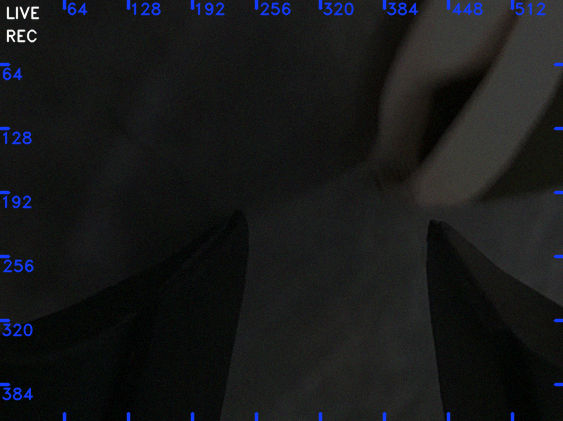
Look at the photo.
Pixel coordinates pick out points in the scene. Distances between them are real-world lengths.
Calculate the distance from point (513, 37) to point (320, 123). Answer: About 6 cm
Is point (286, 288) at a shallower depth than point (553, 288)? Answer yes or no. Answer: Yes
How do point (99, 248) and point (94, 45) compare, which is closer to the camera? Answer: Point (94, 45)
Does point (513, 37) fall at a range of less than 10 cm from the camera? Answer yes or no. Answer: No
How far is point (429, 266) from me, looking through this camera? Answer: About 14 cm
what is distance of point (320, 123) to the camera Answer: About 15 cm
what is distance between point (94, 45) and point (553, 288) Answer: About 25 cm
